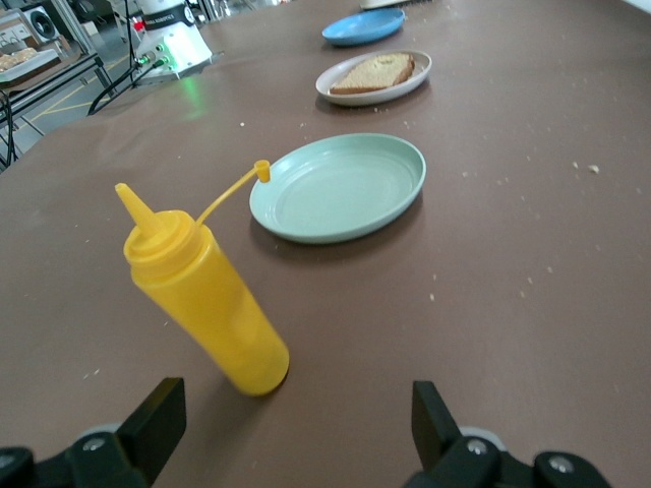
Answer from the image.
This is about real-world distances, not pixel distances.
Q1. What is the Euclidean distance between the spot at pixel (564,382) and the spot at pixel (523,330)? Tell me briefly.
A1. Just about 0.043 metres.

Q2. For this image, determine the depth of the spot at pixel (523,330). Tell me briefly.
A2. Looks like 0.279 metres.

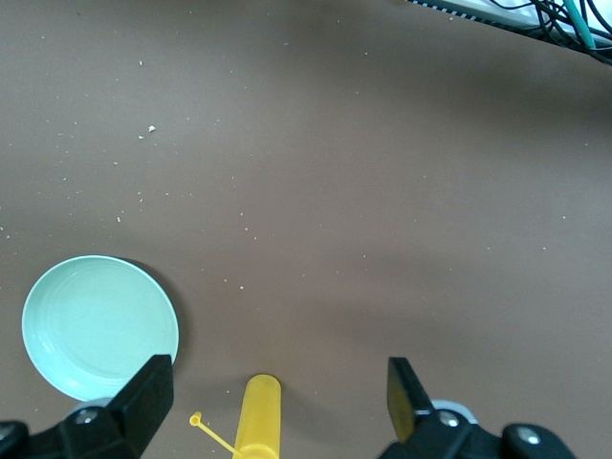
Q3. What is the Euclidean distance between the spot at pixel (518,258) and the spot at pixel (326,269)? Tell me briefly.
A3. Just about 0.251 metres.

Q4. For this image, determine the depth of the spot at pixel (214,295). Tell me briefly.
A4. Looks like 0.486 metres.

